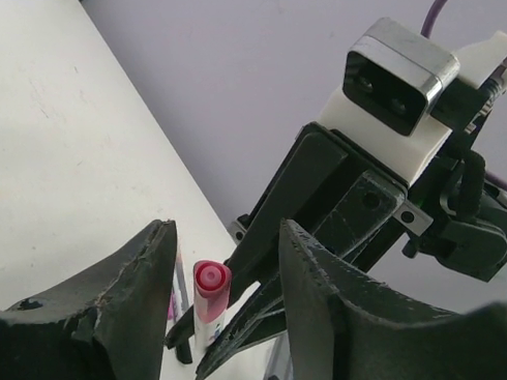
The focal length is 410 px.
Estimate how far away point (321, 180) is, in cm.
19.3
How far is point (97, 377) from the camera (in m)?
0.066
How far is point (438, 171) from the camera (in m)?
0.244
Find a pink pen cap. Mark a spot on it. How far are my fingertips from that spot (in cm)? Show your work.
Where the fingertips would meet: at (226, 228), depth ≈ 14.9 cm
Pink pen cap: at (212, 278), depth ≈ 13.0 cm
Forward = object depth - fingertip depth = 13.0 - 14.9 = -1.9 cm
Right of the fingertips ≈ -0.4 cm
Down from the fingertips ≈ 1.4 cm
Distance = √(forward² + right² + down²) = √((-1.9)² + (-0.4)² + 1.4²) = 2.4 cm
